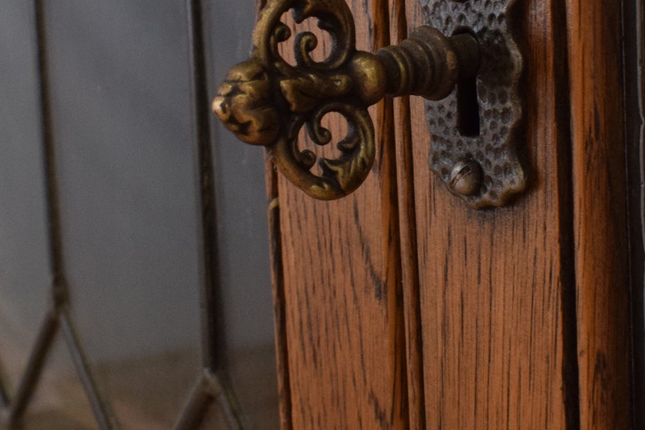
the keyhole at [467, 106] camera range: 0.312 m
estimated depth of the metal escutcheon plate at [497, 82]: 0.305 m
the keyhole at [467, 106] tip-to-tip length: 0.020 m
